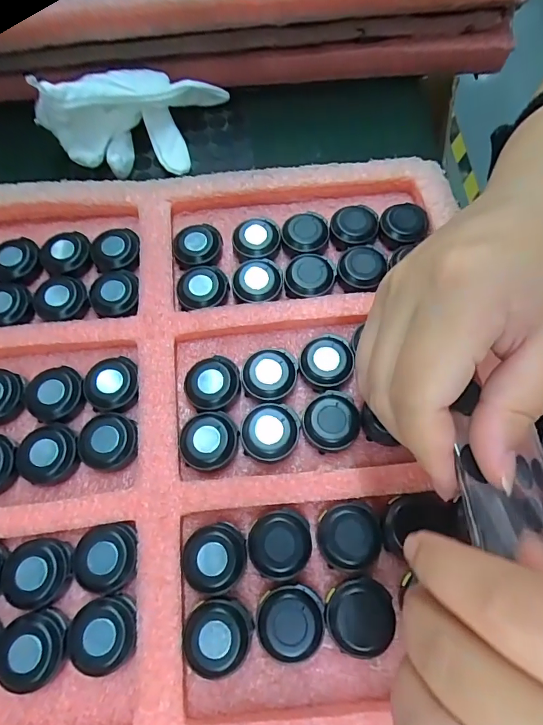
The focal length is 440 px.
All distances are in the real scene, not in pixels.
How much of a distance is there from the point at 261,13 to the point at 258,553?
333mm

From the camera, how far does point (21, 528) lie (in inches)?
8.13

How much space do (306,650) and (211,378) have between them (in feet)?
0.433

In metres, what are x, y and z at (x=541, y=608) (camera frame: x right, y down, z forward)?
(0.061, 0.055, 0.099)

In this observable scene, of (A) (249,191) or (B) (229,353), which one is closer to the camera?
(B) (229,353)

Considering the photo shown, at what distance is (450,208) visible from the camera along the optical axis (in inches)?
10.69

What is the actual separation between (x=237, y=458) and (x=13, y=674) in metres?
0.129

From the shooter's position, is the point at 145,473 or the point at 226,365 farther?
the point at 226,365

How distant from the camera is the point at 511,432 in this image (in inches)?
5.74

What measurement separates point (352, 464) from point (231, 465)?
2.46 inches

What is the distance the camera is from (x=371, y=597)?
193 mm

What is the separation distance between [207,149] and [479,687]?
0.345 metres

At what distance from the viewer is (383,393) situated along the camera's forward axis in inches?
6.25

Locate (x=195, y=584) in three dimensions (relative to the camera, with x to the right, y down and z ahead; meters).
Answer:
(-0.034, 0.100, 0.198)

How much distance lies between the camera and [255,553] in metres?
0.203

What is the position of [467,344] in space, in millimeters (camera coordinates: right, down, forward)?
(59, -6, 133)

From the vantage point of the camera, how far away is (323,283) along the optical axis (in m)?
0.255

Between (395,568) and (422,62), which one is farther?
(422,62)

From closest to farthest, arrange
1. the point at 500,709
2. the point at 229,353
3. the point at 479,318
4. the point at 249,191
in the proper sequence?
the point at 500,709 → the point at 479,318 → the point at 229,353 → the point at 249,191

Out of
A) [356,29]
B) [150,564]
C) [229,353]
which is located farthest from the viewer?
[356,29]

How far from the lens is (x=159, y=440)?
0.222 metres

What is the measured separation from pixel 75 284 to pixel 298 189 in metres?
0.152

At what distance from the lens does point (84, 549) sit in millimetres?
203
